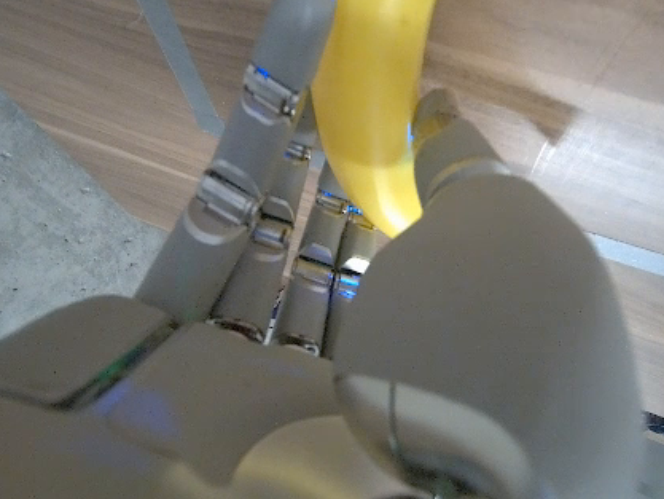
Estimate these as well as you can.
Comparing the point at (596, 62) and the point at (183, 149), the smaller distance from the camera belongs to the point at (596, 62).
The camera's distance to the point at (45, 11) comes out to 8.9 inches.
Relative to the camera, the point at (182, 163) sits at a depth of 12.5 inches.
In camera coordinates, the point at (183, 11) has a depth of 7.2 inches.
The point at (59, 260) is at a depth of 17.5 inches.
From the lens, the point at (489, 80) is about 5.7 inches away.
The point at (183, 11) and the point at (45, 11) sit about 4.2 inches from each other.
